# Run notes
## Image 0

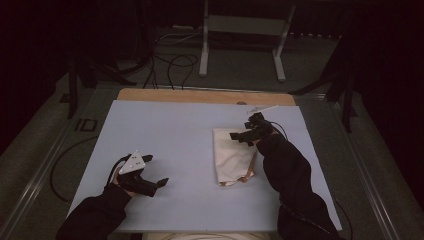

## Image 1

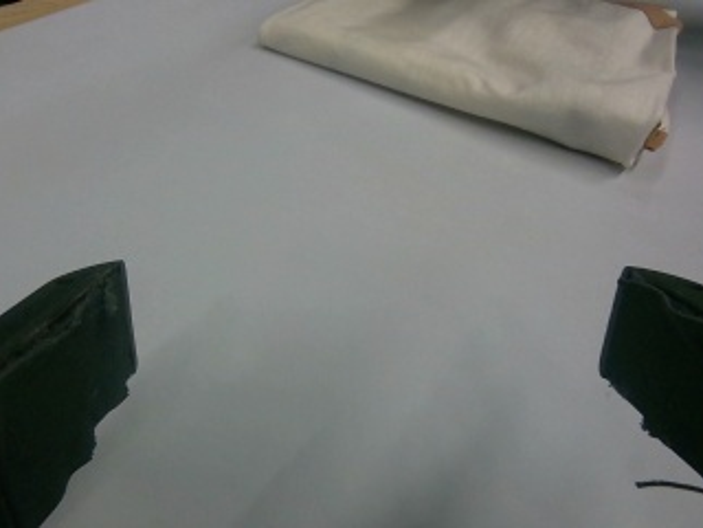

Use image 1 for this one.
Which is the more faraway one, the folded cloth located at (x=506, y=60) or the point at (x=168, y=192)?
the folded cloth located at (x=506, y=60)

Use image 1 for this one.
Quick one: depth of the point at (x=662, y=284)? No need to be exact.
approx. 80 millimetres

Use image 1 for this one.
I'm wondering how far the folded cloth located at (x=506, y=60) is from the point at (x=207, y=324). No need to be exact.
approx. 212 millimetres

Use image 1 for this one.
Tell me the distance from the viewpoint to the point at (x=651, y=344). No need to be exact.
approx. 80 millimetres

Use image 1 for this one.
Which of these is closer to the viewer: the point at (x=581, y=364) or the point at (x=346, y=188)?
the point at (x=581, y=364)

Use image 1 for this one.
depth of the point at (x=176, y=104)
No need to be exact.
approx. 247 millimetres

